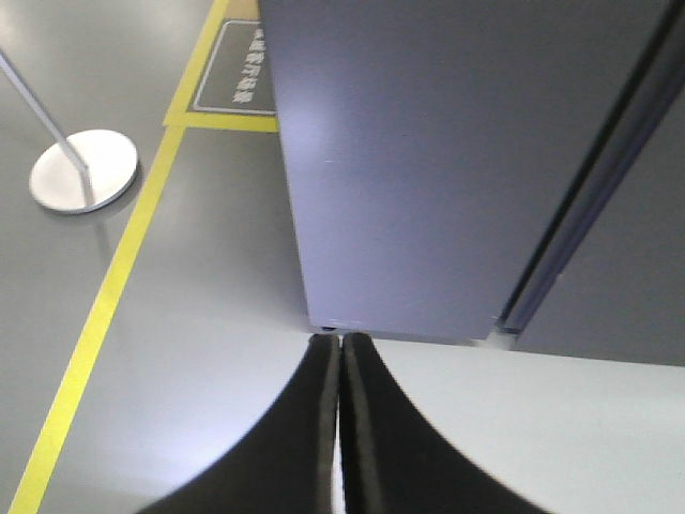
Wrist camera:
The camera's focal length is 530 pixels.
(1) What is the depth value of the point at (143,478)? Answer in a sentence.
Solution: The distance from the camera to the point at (143,478) is 101.1 cm.
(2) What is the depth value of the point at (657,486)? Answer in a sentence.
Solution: The distance from the camera to the point at (657,486) is 97.0 cm.
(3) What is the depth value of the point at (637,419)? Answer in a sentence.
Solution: The distance from the camera to the point at (637,419) is 103.6 cm.
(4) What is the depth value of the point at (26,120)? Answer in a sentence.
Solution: The distance from the camera to the point at (26,120) is 159.5 cm.
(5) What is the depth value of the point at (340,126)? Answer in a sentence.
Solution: The distance from the camera to the point at (340,126) is 64.5 cm.
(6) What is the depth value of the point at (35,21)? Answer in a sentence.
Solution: The distance from the camera to the point at (35,21) is 187.1 cm.
